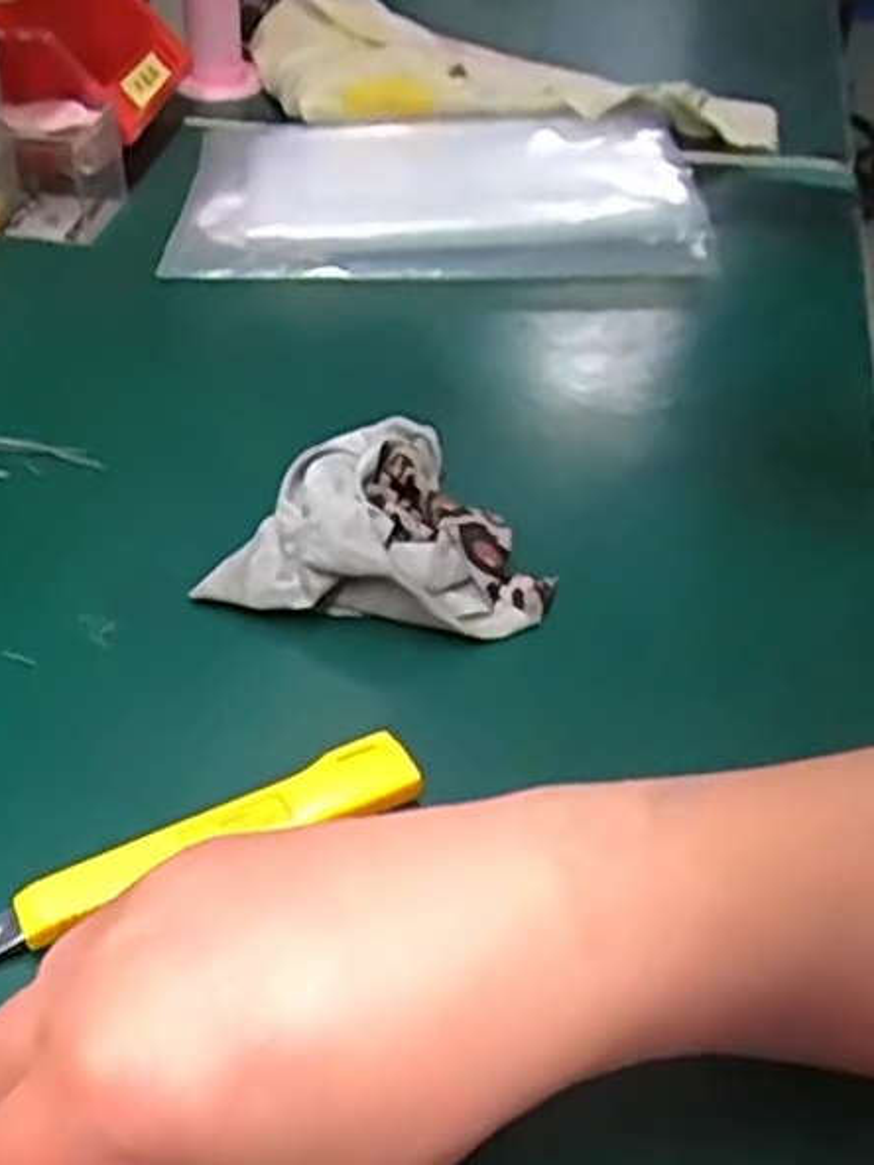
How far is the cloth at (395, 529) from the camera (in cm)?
42.1
